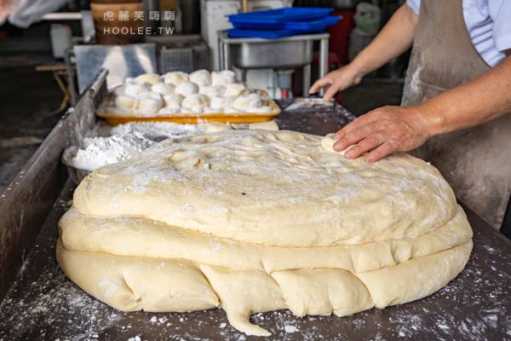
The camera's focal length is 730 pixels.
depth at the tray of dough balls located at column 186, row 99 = 2.22 m
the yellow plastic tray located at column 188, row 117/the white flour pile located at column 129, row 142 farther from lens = the yellow plastic tray
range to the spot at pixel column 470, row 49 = 1.94 m
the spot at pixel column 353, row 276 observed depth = 1.48 m
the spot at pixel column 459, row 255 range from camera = 1.54 m
